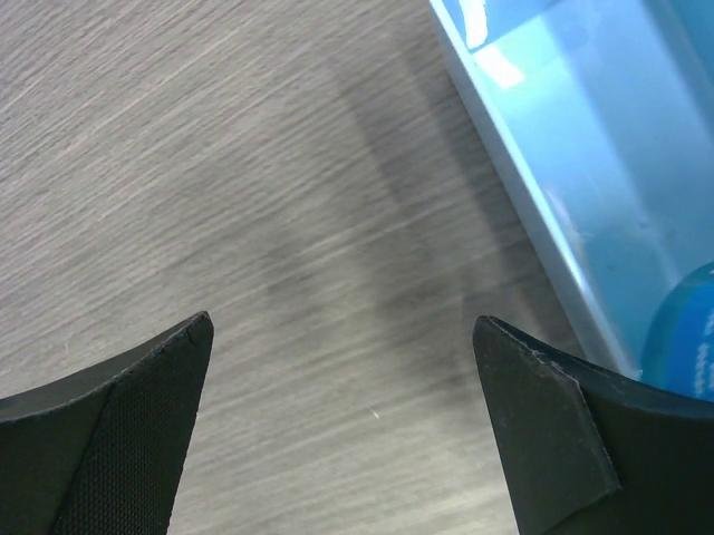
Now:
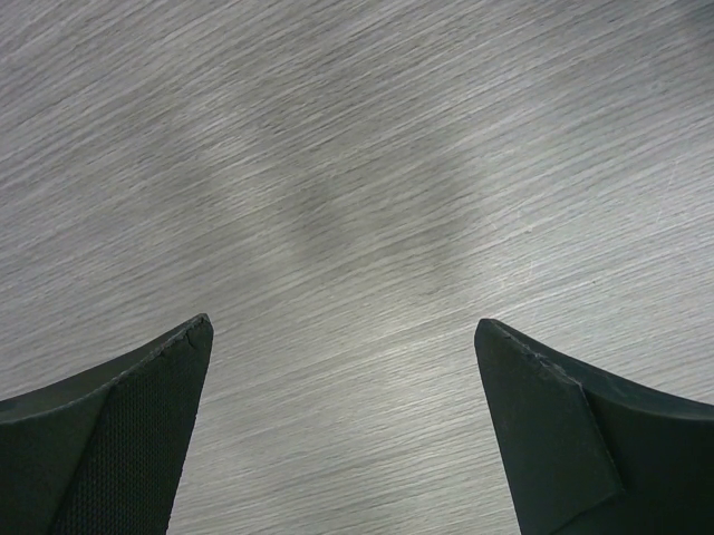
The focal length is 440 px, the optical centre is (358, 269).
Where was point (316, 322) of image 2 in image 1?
out of view
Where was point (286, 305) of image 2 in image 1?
out of view
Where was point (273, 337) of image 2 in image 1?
out of view
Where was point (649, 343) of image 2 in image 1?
out of view
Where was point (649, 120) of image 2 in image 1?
out of view
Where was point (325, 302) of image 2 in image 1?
out of view
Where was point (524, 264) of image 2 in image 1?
out of view
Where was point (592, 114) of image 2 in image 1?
out of view
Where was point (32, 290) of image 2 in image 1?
out of view
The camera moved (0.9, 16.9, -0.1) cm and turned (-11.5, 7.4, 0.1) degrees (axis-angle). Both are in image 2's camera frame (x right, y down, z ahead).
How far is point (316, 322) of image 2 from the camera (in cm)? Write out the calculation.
Same point in image 1: out of view, so can't triangulate
Depth by eye ≈ 23.6 cm
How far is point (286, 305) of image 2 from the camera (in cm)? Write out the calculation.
Same point in image 1: out of view, so can't triangulate
Depth by eye ≈ 23.6 cm
